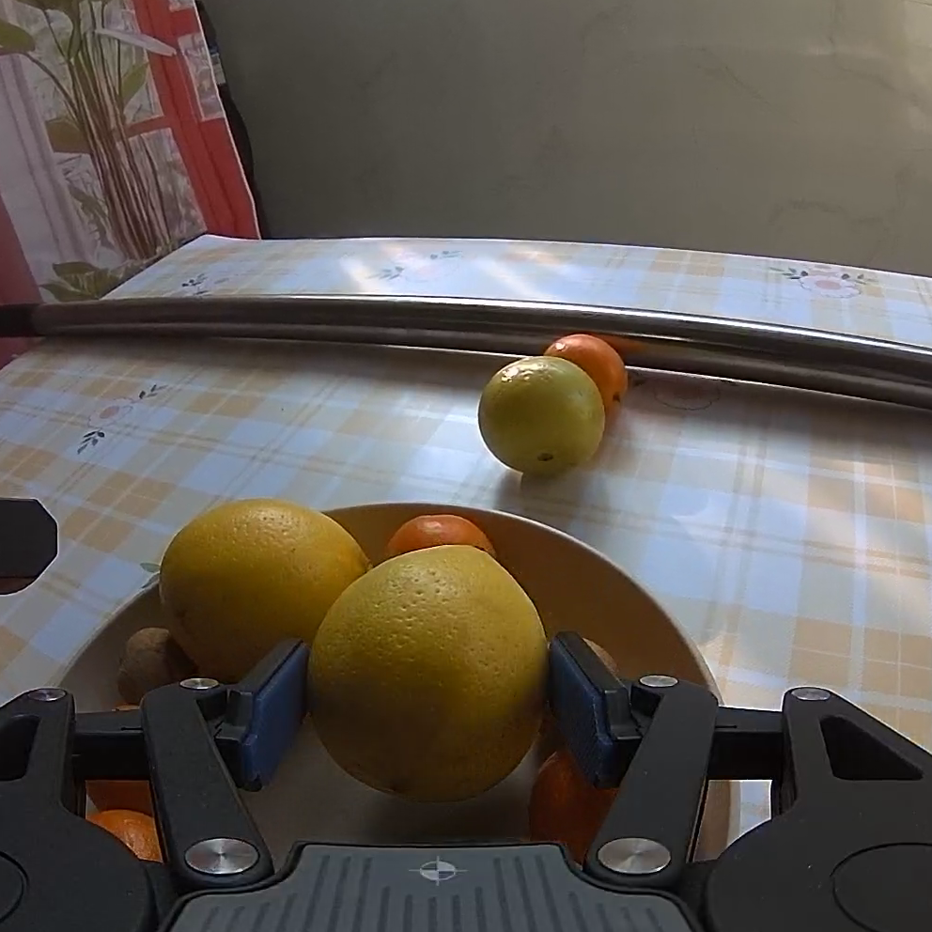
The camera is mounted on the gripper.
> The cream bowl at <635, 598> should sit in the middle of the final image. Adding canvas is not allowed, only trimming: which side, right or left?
Left
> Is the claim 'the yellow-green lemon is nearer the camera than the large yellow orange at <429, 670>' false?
Yes
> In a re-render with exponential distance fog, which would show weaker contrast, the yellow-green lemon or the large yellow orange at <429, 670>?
The yellow-green lemon
